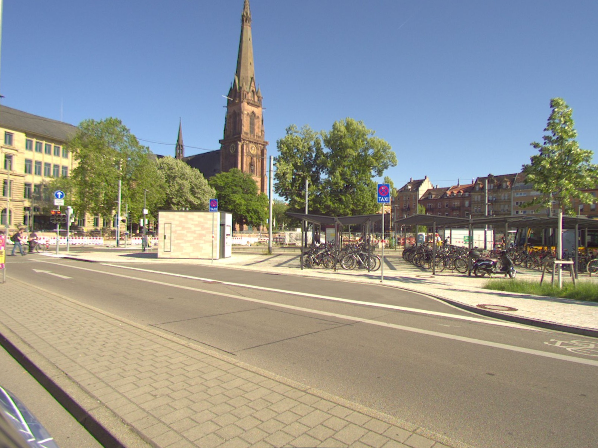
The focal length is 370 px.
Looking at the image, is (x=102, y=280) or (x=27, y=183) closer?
(x=102, y=280)

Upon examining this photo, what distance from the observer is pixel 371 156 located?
63.5 metres

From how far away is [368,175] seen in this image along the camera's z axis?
57784 mm

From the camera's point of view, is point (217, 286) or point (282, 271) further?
point (282, 271)

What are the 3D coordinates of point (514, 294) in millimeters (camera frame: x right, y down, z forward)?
(6111, 1938, 10414)

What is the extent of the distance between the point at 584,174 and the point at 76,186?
6802cm

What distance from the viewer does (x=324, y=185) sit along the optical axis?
58.0 metres

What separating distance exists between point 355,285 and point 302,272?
463 centimetres

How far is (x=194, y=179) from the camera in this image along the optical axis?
249 ft

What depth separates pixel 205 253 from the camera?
22290 millimetres

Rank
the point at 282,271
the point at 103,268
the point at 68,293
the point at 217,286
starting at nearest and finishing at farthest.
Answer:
1. the point at 68,293
2. the point at 217,286
3. the point at 282,271
4. the point at 103,268

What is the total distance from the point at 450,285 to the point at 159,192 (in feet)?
203

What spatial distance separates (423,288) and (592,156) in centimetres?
607

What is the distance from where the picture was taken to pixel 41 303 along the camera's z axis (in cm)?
726

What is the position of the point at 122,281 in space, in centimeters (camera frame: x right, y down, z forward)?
(-580, 184, 1244)

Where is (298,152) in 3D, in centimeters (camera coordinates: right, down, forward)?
(-16, -1164, 6223)

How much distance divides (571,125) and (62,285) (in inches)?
616

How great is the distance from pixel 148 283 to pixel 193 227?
35.1 ft

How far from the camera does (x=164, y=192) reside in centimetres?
6834

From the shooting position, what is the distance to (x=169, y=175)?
7350cm

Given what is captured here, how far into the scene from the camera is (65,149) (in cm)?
6432

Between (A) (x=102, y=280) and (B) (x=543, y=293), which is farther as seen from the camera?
(A) (x=102, y=280)

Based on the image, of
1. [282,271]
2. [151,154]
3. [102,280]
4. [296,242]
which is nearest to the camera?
[102,280]
